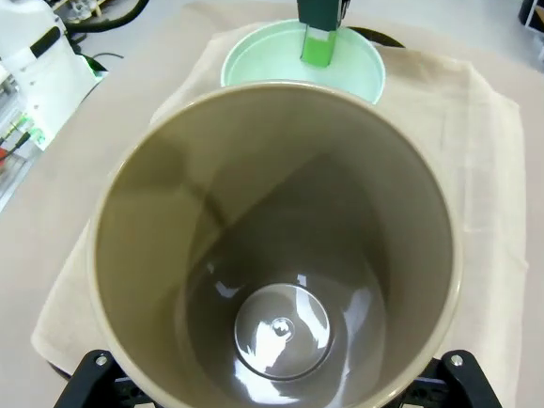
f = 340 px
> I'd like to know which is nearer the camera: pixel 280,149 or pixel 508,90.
Between pixel 280,149 and pixel 508,90, the one more in the foreground is pixel 280,149.
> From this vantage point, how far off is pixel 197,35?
The depth of pixel 197,35 is 41.2 cm.
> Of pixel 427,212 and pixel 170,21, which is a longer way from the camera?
Given pixel 427,212 and pixel 170,21, the farther one from the lens is pixel 170,21.
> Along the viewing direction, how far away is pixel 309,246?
The photo places pixel 309,246 at a depth of 15.4 cm.
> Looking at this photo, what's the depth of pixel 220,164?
Relative to the camera, pixel 220,164 sits at a depth of 12.2 cm.
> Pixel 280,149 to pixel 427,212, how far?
Going straight from pixel 280,149 to pixel 427,212 covers 5.6 cm.
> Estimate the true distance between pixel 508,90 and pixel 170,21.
The straight-line distance between pixel 508,90 and pixel 170,21 is 47.4 cm.
